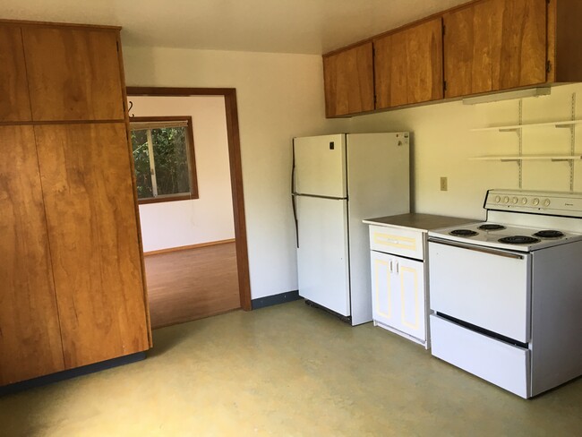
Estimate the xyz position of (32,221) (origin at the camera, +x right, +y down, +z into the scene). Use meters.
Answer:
(-1.64, 0.02, 2.91)

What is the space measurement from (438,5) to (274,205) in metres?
2.16

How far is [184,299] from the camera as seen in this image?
187 inches

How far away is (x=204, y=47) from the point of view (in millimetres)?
3801

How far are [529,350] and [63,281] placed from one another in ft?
9.42

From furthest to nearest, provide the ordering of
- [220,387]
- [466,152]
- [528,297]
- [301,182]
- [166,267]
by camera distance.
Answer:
1. [166,267]
2. [301,182]
3. [466,152]
4. [220,387]
5. [528,297]

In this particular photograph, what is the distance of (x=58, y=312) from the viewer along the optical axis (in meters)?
3.03

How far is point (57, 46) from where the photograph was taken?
287 centimetres

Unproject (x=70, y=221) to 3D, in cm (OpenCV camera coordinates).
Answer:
(-145, 2, 301)

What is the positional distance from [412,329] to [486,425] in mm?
1020

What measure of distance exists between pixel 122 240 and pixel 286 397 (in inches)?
59.9

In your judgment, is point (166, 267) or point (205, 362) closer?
point (205, 362)

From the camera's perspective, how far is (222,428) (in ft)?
8.12

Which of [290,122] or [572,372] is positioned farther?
[290,122]

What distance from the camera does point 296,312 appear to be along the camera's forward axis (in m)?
4.19

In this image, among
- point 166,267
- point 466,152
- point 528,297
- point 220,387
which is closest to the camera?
point 528,297

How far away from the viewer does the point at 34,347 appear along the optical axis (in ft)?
9.81

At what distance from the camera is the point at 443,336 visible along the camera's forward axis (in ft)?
9.79

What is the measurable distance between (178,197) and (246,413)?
5.02m

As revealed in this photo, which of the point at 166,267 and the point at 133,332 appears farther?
the point at 166,267

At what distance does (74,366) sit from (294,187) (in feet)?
7.50

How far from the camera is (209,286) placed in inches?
203

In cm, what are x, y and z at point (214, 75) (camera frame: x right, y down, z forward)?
(-66, -123, 395)
